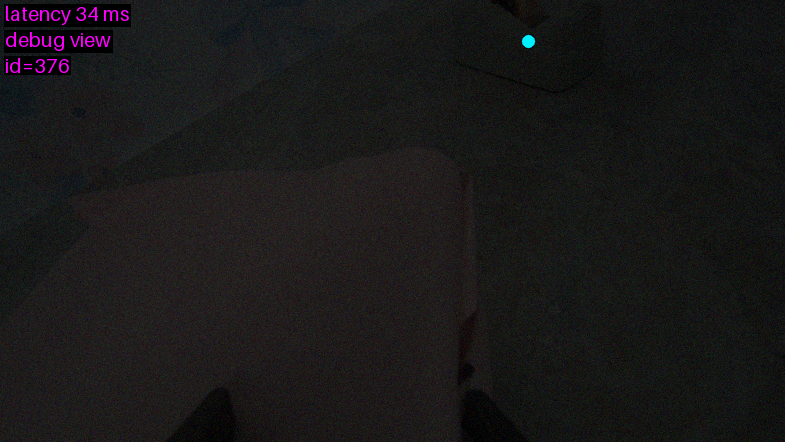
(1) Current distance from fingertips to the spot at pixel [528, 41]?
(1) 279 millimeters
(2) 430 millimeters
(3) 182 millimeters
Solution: (1) 279 millimeters
